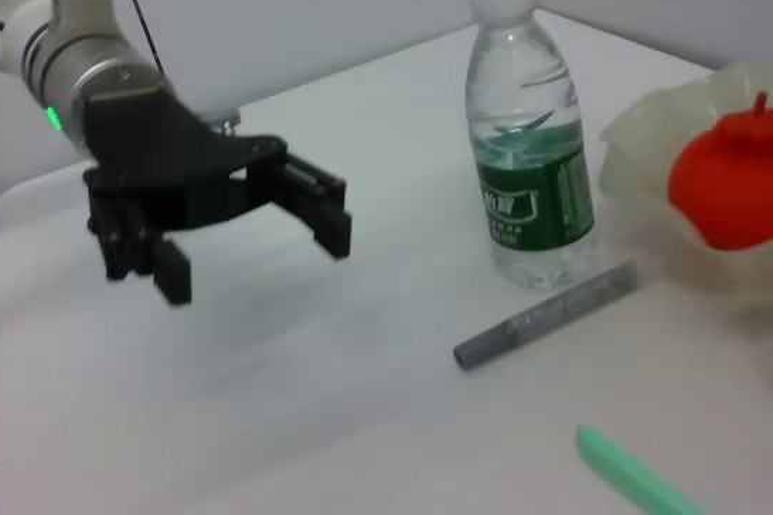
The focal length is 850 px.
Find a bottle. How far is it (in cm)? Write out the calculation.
Position in the image: (523, 111)
Edges: (470, 139), (579, 120)
Apparent size = sqrt((579 - 470)**2 + (139 - 120)**2) = 111 px
True size ~ 5.7 cm
Depth = focal length * true size / apparent size = 850 * 5.7 / 111 = 43.6 cm
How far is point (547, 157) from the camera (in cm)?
44.5
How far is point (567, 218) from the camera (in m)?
0.463
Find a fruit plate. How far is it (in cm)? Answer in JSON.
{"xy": [646, 140], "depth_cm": 51.8}
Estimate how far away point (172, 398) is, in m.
0.484
